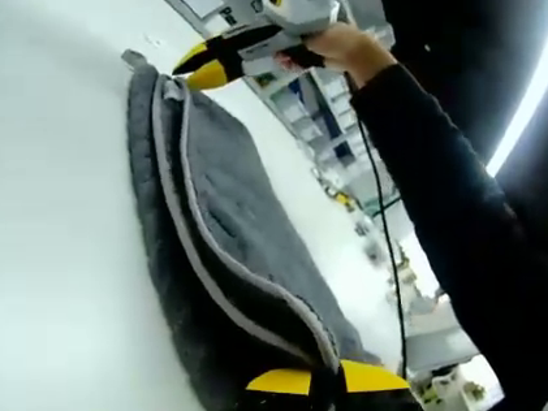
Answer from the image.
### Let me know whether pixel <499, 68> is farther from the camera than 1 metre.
Yes.

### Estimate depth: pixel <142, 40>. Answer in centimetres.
30.9 centimetres.

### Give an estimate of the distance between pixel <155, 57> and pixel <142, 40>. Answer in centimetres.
3.9 centimetres.

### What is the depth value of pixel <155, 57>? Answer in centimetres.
31.9 centimetres.

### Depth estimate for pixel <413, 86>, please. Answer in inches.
11.2 inches.

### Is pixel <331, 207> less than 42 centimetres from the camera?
No.

